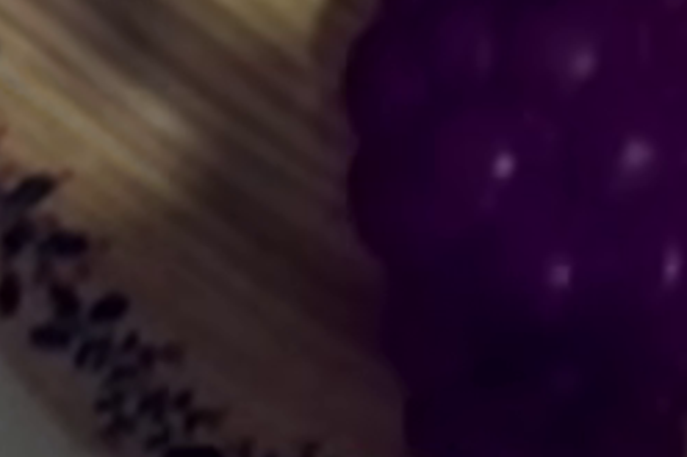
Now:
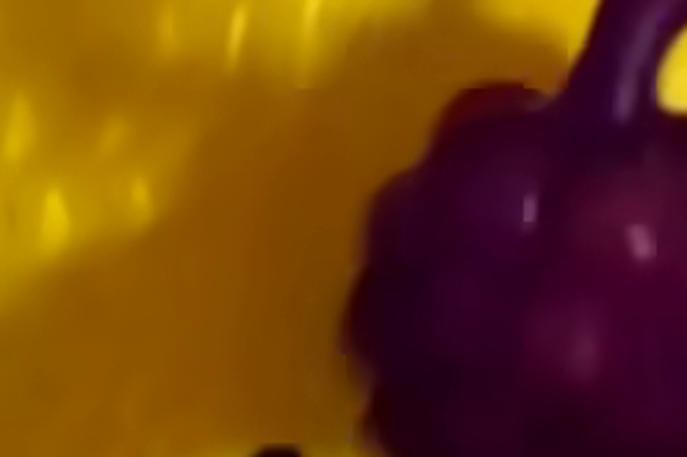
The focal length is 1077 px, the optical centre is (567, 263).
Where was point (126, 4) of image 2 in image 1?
out of view
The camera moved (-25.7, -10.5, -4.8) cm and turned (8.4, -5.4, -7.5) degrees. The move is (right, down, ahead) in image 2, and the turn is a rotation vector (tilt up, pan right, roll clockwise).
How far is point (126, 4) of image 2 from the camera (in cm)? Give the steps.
Same point in image 1: out of view, so can't triangulate
Depth: about 15.7 cm
